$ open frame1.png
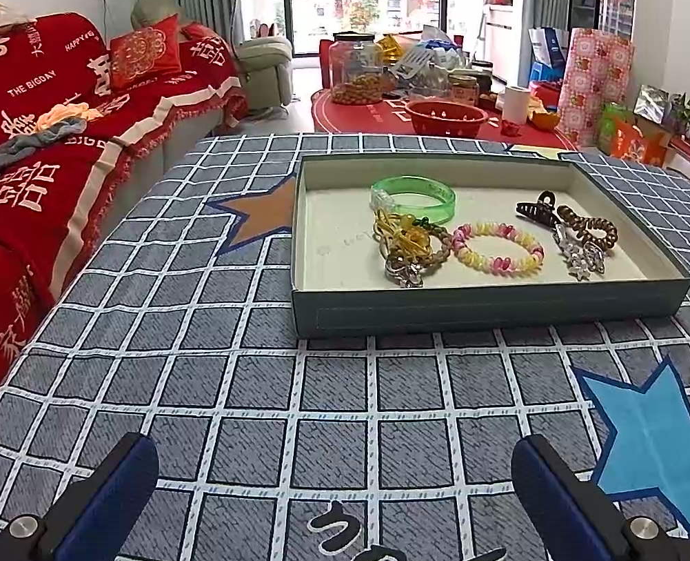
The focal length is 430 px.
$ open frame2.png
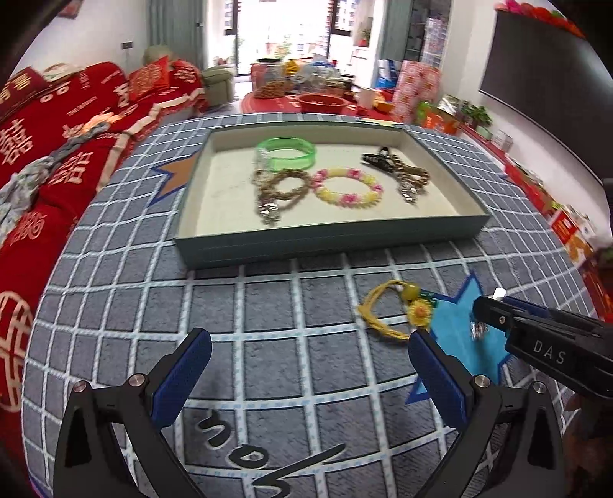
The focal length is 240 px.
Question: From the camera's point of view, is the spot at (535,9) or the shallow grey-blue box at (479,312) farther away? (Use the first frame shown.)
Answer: the spot at (535,9)

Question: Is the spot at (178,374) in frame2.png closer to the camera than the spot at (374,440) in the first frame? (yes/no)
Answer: yes

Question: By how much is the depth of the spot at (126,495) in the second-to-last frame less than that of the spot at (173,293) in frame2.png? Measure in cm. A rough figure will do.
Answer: 7 centimetres

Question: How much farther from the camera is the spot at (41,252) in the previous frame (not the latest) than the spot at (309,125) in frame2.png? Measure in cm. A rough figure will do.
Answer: 45 centimetres

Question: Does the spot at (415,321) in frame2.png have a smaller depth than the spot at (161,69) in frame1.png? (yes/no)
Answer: yes

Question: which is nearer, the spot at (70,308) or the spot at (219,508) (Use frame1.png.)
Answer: the spot at (219,508)

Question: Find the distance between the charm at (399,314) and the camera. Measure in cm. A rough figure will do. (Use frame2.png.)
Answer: 16 centimetres

